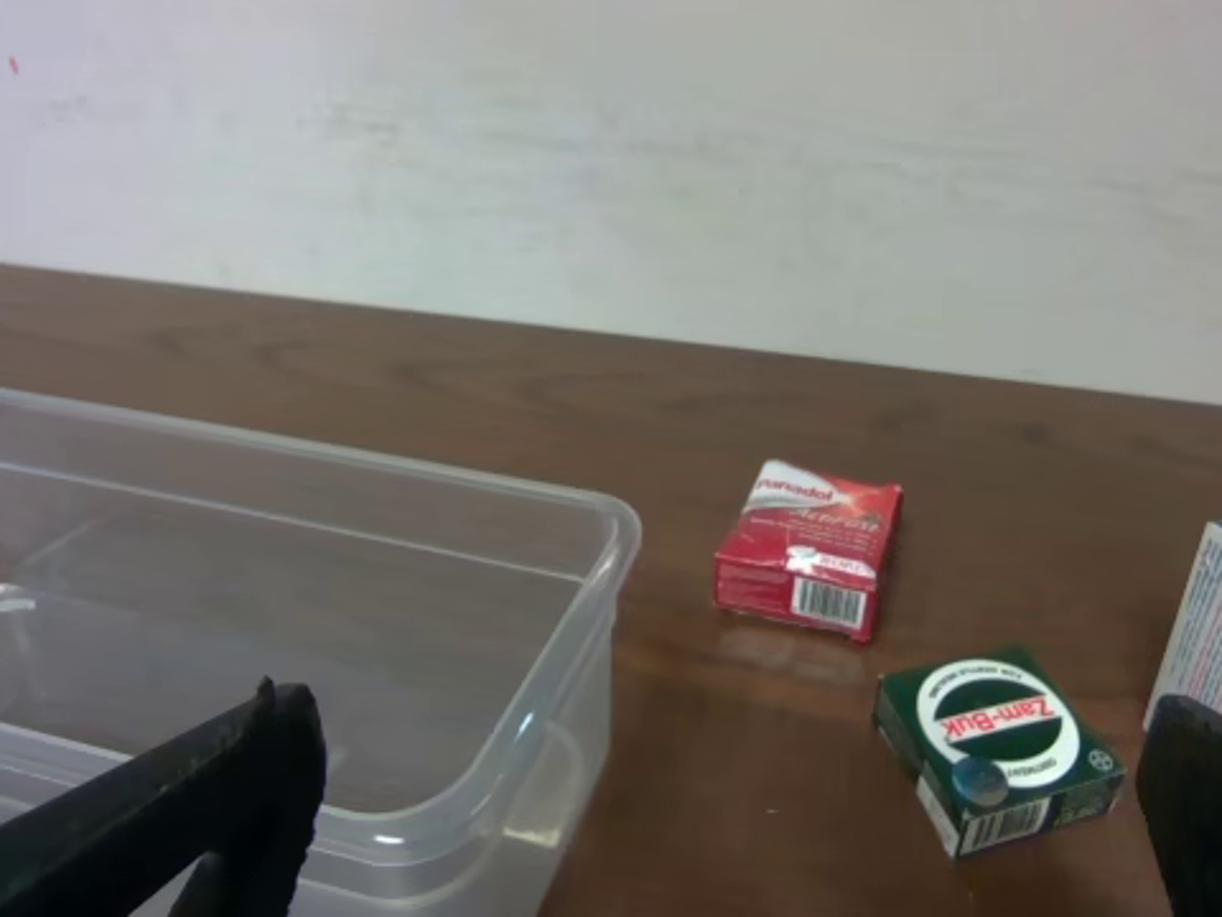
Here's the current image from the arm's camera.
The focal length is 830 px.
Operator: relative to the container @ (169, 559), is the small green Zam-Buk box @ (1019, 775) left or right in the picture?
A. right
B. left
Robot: A. right
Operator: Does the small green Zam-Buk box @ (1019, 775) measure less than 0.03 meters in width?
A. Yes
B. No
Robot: B. No
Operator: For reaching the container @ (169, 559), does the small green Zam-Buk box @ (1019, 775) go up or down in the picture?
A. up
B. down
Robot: A. up
